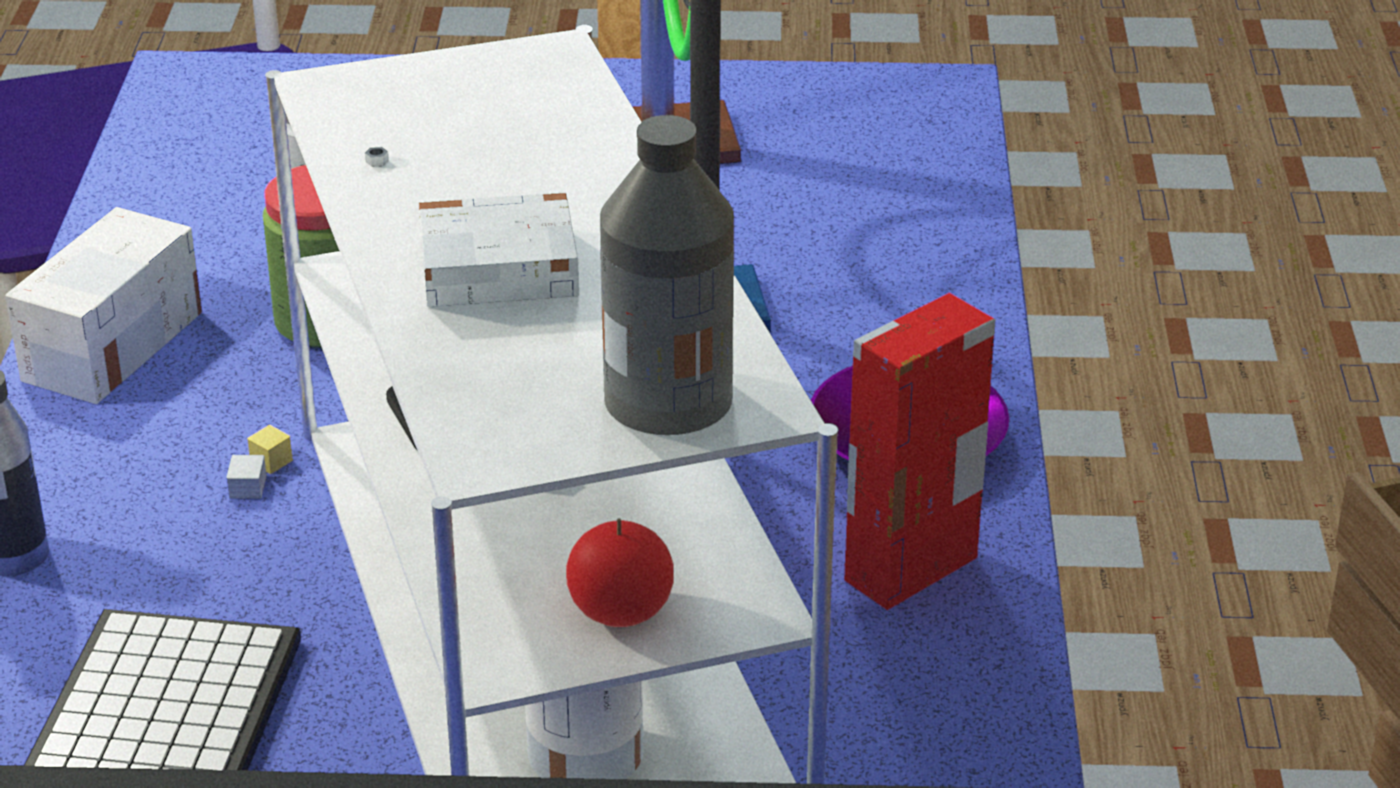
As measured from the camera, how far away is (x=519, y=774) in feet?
5.249

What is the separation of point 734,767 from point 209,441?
19.67 inches

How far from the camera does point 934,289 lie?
6.718 feet

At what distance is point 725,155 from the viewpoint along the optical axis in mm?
2197

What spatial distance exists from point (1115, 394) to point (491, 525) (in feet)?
6.926

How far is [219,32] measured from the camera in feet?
14.487

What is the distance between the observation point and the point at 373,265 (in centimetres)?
153.8

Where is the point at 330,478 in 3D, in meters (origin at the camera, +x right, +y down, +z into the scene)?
(-0.254, 0.058, 1.841)

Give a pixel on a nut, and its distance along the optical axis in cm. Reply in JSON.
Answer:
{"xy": [376, 156], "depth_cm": 162.6}

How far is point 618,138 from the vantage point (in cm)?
165.8

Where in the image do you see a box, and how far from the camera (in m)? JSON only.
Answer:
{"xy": [917, 448], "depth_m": 1.674}

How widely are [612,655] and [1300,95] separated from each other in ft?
9.862

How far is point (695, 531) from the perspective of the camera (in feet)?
5.131

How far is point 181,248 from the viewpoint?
1972 mm

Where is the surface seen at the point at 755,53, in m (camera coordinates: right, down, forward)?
(0.090, -0.554, 4.356)

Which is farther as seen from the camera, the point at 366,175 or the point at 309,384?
the point at 309,384

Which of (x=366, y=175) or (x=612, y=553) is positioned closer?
(x=612, y=553)

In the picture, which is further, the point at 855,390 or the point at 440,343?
the point at 855,390

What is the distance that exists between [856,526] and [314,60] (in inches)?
33.60
